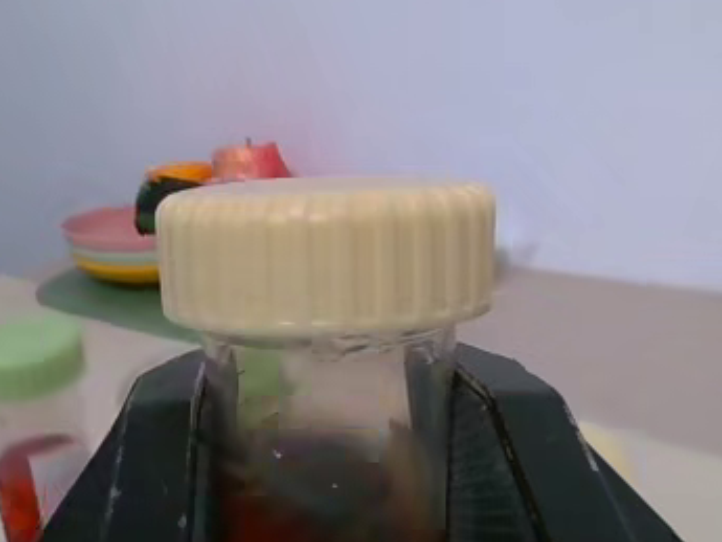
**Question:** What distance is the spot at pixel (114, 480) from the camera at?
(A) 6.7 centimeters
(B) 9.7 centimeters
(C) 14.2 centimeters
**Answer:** (A)

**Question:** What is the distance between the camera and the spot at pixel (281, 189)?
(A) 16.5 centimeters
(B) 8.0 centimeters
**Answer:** (B)

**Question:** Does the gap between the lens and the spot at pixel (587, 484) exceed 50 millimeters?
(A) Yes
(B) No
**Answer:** (A)

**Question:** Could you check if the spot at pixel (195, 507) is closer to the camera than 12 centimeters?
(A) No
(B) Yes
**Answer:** (B)

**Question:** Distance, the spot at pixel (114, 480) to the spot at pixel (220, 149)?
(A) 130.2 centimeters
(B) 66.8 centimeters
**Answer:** (B)

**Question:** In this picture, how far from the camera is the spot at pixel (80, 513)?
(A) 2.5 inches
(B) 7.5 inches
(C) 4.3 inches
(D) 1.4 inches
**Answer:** (A)

